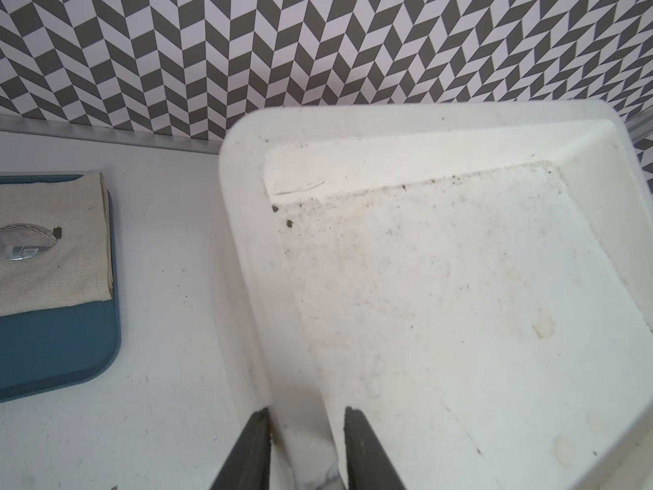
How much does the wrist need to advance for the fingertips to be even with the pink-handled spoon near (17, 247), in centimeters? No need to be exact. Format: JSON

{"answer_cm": 20}

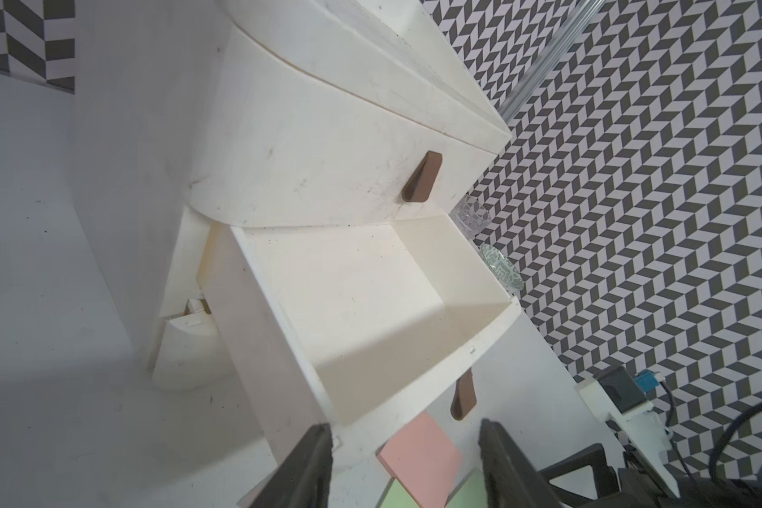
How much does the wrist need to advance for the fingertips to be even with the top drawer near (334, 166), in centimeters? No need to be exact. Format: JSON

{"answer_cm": 10}

